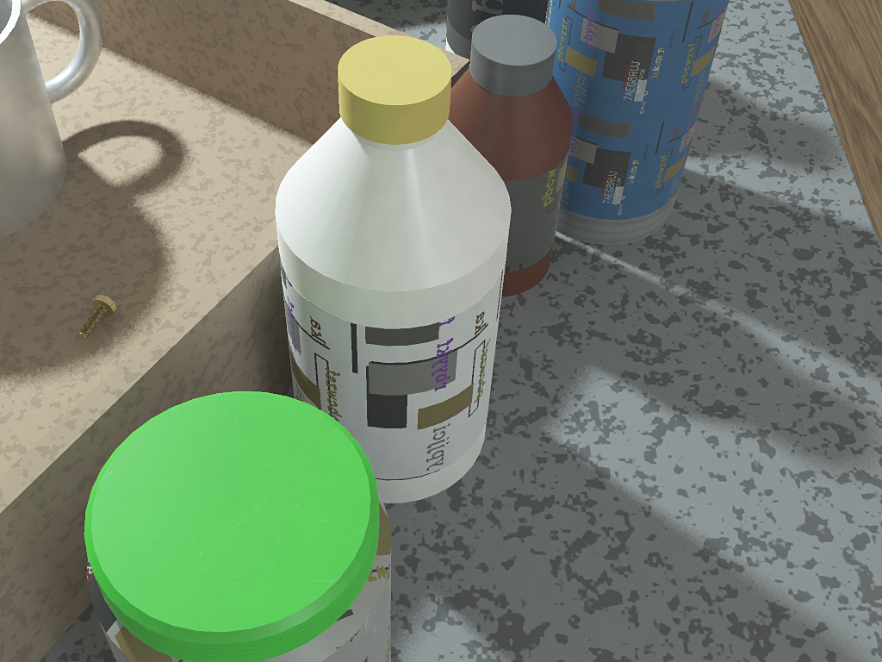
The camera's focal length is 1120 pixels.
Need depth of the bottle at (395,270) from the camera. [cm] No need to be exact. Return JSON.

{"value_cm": 31}

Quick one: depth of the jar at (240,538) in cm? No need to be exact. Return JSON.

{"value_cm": 26}

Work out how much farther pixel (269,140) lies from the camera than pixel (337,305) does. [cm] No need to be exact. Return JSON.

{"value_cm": 19}

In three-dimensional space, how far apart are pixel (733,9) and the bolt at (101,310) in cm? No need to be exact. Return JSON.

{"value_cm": 37}

